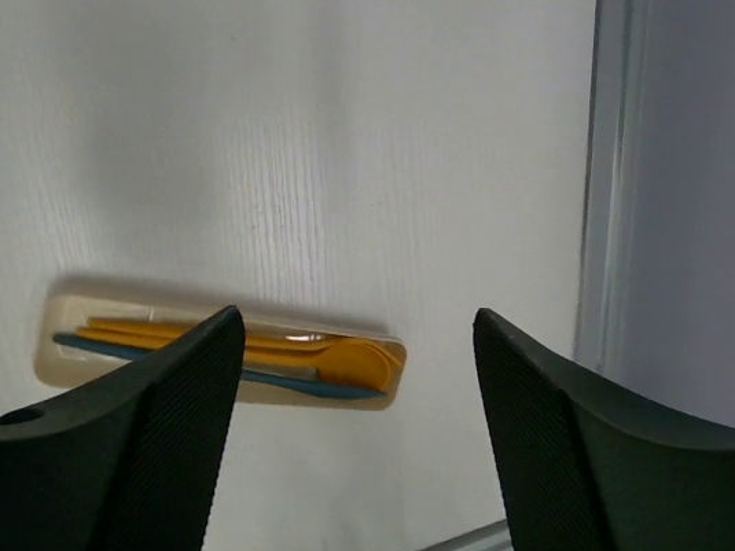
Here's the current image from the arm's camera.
1. What's the camera's distance to the spot at pixel (473, 280)? [cm]
Around 36.6 cm
2. What's the camera's distance to the spot at pixel (7, 323)? [cm]
Around 26.4 cm
3. What's the camera's distance to the spot at pixel (111, 268)? [cm]
Around 27.6 cm
4. What's the camera's distance to the spot at pixel (318, 401)? [cm]
Around 33.2 cm
5. What's the camera's distance to the spot at pixel (326, 135)? [cm]
Around 30.1 cm
6. What's the camera's distance to the spot at pixel (731, 374)? [cm]
Around 42.5 cm
7. Please report the distance between the lens and the spot at pixel (389, 169). [cm]
Around 32.1 cm
